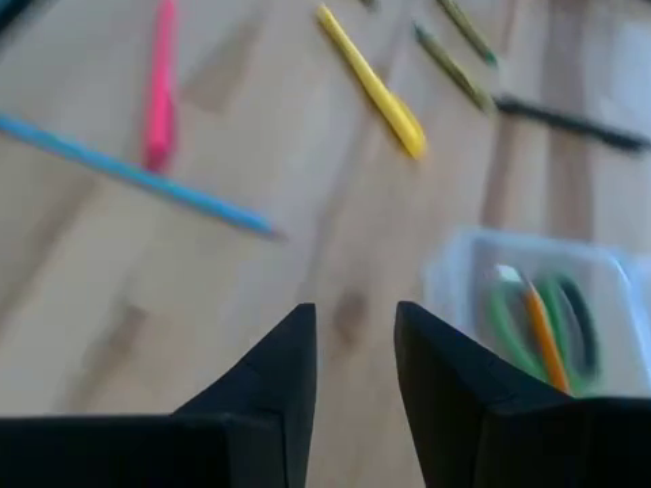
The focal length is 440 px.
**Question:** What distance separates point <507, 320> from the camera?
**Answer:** 26.2 centimetres

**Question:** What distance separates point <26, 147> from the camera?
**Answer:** 23.5 centimetres

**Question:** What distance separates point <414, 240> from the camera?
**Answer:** 27.6 centimetres

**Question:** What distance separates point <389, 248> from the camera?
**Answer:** 27.0 centimetres

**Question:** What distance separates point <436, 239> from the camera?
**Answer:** 28.1 centimetres

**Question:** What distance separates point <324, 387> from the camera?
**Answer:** 22.7 centimetres

